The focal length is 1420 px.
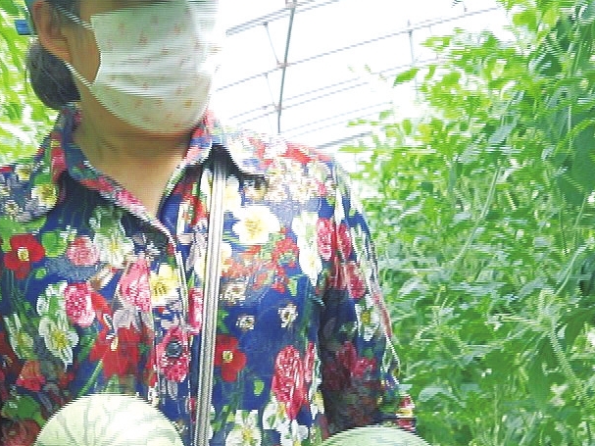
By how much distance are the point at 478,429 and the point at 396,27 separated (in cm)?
1657

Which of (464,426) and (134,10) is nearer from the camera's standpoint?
(134,10)

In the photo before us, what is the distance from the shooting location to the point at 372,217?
7.97m

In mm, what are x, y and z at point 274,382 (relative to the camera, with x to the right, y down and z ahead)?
(-32, 223, 1987)

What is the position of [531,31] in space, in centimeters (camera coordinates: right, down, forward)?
(67, -55, 422)

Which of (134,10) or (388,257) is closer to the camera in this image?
(134,10)

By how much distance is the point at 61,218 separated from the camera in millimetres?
2022

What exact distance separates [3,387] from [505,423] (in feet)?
8.16

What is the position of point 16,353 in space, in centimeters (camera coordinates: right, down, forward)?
(-40, 19, 201)

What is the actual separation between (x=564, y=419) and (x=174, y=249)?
1764mm

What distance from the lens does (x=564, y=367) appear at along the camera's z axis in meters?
3.18

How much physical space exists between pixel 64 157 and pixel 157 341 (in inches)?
12.5

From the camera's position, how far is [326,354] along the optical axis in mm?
2155

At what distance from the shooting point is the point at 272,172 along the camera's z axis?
2077mm

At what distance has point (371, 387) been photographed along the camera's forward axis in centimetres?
216

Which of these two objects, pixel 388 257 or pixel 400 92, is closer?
pixel 388 257

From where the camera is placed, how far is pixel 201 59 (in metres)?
2.06

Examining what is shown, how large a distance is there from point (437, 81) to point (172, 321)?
4.91 meters

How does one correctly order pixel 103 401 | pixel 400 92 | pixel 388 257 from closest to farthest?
pixel 103 401 → pixel 388 257 → pixel 400 92

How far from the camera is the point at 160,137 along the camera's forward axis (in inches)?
83.8

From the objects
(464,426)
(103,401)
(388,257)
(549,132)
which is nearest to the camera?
(103,401)

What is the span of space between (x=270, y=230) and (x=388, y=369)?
0.32 metres

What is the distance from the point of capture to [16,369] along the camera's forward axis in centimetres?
204
